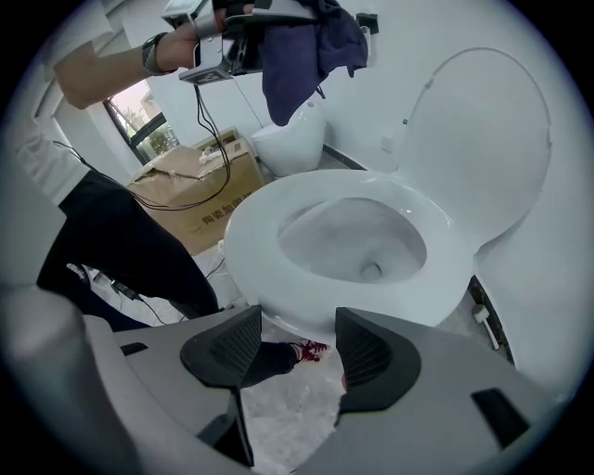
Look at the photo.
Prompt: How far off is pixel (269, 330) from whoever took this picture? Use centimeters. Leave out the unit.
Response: 54

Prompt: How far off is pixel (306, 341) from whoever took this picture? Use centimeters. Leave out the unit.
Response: 46

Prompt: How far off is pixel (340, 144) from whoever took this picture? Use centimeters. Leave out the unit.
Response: 112

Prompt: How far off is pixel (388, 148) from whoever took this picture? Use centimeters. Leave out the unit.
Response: 68

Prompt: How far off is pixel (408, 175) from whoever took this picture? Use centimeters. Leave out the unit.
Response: 33

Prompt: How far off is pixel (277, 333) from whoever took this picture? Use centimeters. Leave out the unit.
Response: 53

